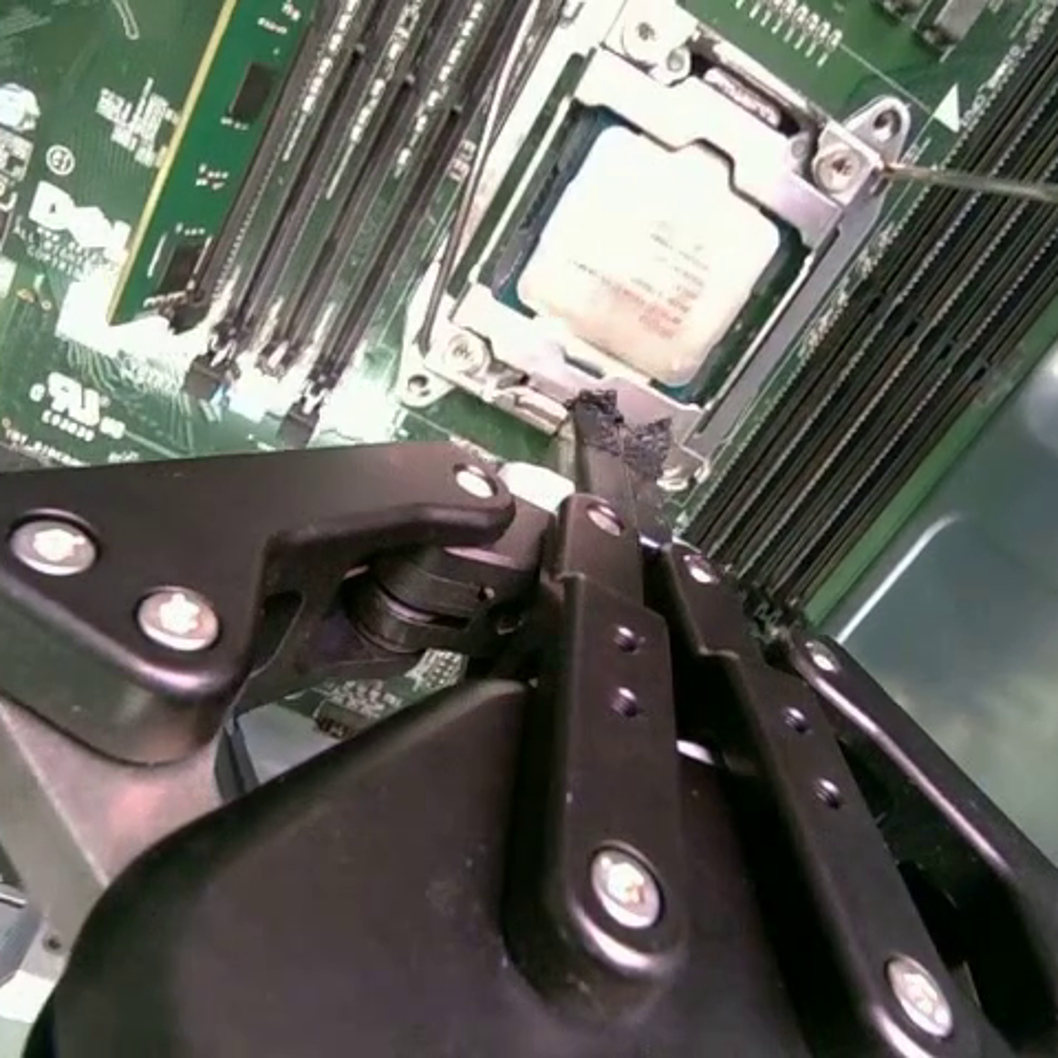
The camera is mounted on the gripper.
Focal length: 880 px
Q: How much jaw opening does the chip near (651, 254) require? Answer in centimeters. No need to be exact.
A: about 4 centimeters
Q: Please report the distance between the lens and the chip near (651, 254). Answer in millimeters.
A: about 175 millimeters
